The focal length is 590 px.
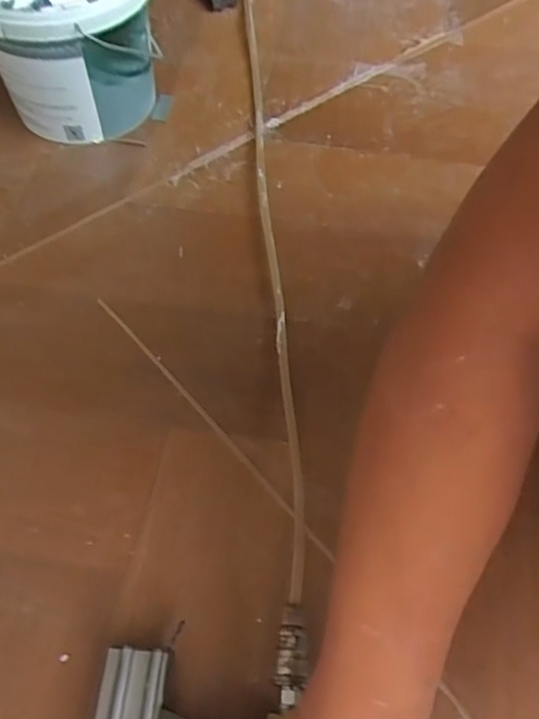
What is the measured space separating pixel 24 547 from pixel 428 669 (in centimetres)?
30.9

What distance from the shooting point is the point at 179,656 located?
41.1 centimetres

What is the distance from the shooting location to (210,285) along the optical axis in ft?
1.893

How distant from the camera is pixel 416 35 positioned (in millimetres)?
795

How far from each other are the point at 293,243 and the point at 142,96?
10.30 inches

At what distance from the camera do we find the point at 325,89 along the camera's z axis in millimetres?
735

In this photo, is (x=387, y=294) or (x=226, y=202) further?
(x=226, y=202)

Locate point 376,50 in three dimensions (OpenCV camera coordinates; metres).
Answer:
(0.142, -0.410, 0.777)

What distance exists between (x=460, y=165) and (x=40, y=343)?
0.483 meters

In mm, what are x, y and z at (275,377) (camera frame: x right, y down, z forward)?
(5, 16, 517)

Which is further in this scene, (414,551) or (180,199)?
(180,199)

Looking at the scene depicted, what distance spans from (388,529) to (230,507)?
0.216 m

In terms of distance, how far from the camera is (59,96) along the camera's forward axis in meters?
0.616

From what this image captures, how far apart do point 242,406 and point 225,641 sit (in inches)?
7.25

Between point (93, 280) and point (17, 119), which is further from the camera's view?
point (17, 119)

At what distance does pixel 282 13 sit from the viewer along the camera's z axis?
2.551ft

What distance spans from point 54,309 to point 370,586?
409mm

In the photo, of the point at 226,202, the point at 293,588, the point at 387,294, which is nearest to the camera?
the point at 293,588

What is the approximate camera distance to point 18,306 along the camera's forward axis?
0.559 m

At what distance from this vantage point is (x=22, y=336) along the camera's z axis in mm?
543

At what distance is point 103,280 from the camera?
577 millimetres

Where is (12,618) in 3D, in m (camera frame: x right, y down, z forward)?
(-0.184, 0.185, 0.420)

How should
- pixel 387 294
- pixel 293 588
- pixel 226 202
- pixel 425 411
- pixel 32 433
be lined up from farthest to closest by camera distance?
pixel 226 202, pixel 387 294, pixel 32 433, pixel 293 588, pixel 425 411
